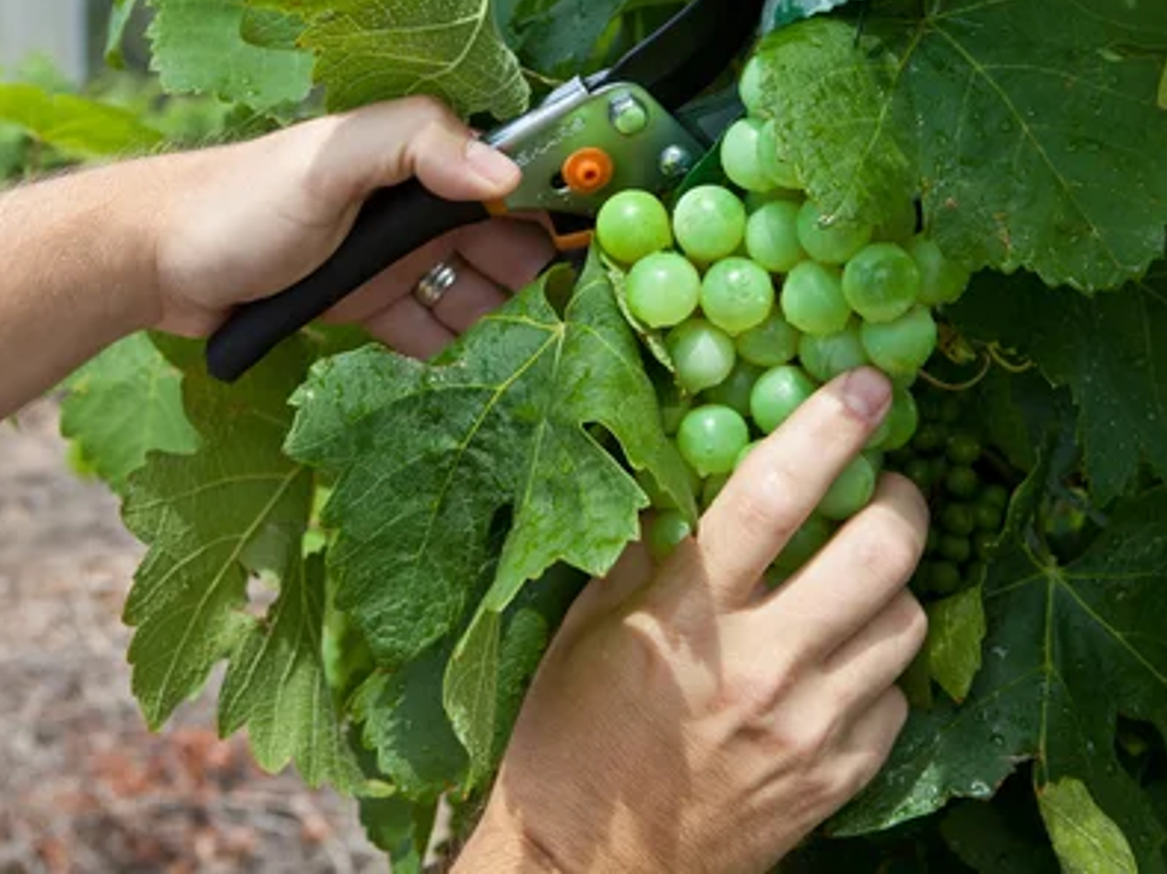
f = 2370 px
Can I get the width of the bunch of green grapes at pixel (775, 311)? No need to be exact. -> 8 centimetres
